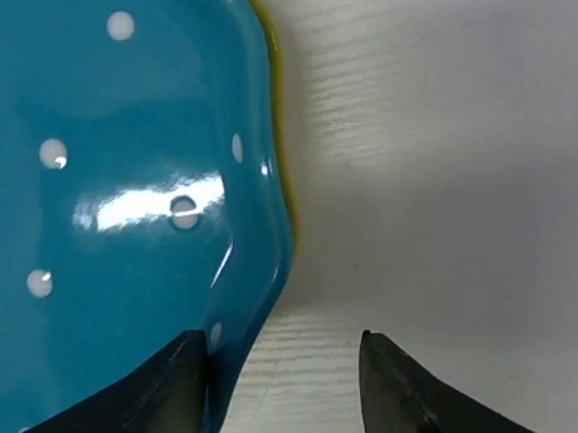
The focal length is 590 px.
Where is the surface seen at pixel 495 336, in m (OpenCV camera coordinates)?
(0.060, 0.035, 0.168)

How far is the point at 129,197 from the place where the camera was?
0.15 metres

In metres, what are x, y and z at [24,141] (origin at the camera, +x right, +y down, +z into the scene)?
(-0.068, -0.019, 0.152)

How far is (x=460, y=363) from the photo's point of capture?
172mm

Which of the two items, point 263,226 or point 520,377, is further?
point 520,377

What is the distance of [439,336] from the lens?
0.561ft

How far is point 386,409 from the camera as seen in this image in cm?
10.8

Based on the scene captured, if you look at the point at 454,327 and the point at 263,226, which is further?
the point at 454,327

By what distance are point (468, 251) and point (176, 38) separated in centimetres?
9.5

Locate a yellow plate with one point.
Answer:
(274, 51)

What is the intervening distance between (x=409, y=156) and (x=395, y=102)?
0.01 m

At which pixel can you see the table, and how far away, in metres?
(527,130), 0.156 metres

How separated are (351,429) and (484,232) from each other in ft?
0.24

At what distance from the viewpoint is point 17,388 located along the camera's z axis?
164 millimetres

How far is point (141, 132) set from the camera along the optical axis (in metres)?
0.15

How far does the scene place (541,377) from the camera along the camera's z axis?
16.8cm

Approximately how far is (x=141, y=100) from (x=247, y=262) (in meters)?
0.05

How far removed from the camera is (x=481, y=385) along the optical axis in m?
0.17

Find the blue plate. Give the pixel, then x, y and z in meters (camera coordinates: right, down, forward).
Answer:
(3,130), at (-0.074, -0.022, 0.153)
